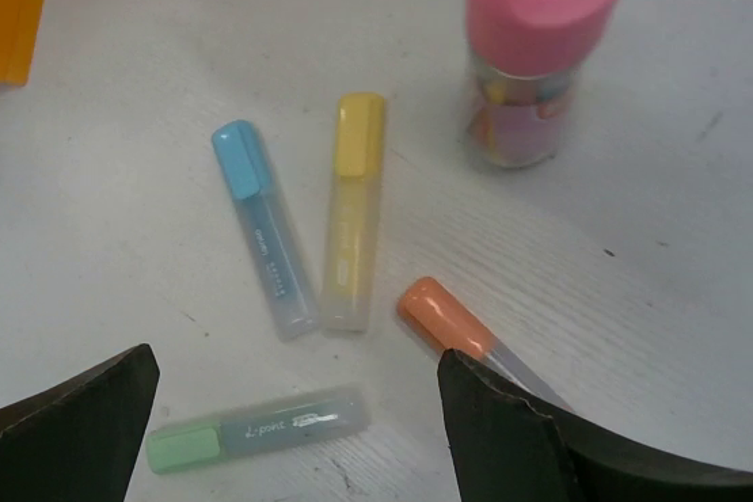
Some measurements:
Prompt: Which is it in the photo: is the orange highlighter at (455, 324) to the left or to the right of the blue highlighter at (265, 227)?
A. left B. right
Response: B

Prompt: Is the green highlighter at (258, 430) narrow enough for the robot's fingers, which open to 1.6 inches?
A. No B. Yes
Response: B

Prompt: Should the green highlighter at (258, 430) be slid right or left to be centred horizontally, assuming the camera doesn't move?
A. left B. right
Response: B

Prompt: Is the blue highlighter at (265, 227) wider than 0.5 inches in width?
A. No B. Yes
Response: B

